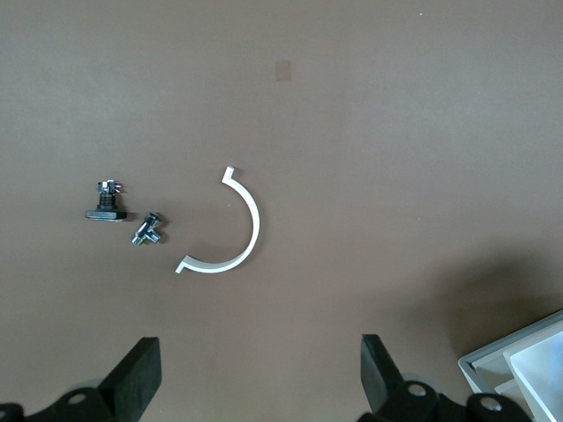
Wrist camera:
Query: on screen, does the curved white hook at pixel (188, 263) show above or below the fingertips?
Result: above
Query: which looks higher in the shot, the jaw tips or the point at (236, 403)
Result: the jaw tips
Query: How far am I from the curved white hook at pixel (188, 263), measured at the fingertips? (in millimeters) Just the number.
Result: 413
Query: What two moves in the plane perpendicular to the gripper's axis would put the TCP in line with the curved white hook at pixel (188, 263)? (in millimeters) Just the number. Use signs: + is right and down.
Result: (-145, 50)
